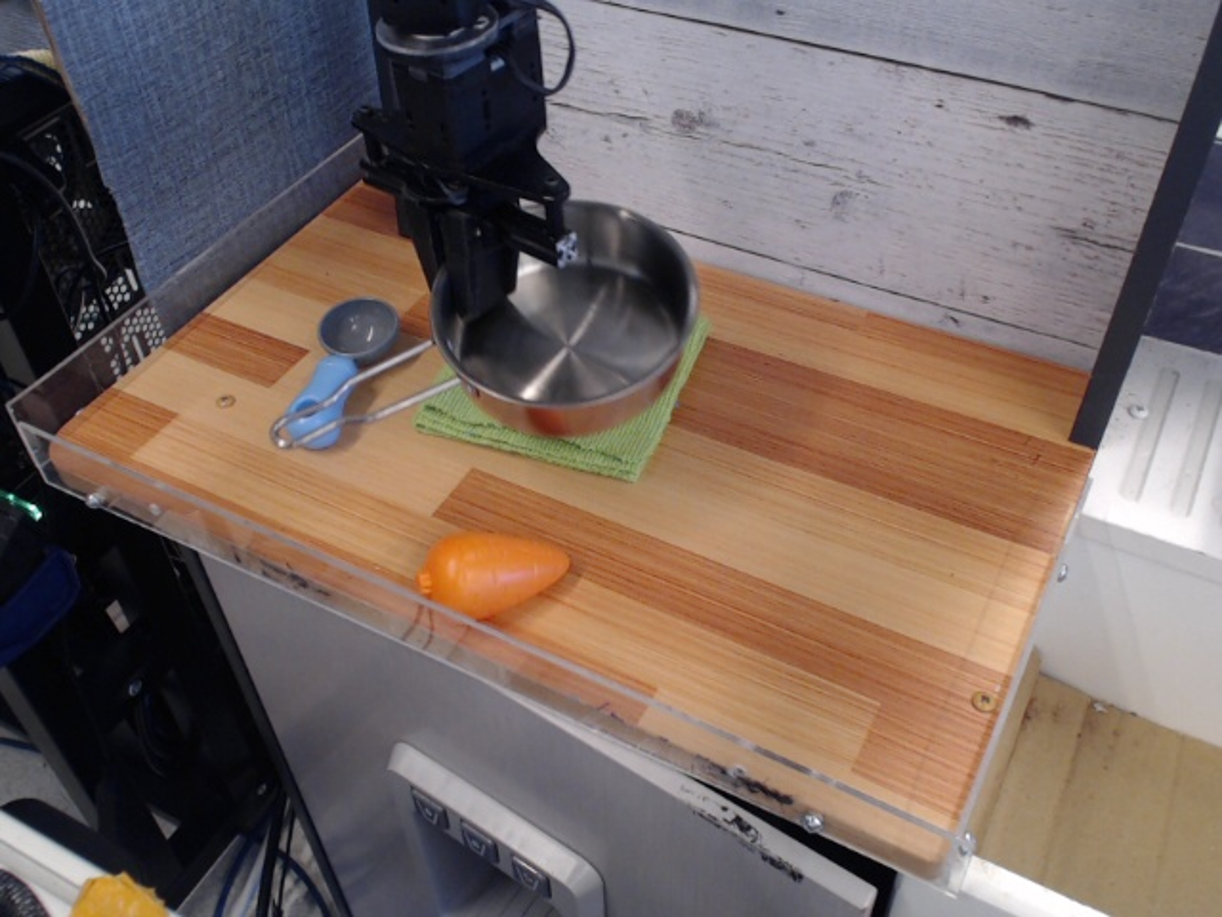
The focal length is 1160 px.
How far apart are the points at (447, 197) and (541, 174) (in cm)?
4.5
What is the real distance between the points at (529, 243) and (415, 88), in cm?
6.4
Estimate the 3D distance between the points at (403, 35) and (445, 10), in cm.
1.8
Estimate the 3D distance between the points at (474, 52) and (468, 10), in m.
0.01
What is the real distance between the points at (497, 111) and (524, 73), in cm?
1.7
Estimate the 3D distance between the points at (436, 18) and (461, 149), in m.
0.04
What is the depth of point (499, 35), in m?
0.39
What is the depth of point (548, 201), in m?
0.39
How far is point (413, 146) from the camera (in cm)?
40.8
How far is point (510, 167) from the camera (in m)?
0.40
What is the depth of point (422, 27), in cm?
37.1
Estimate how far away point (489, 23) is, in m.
0.38
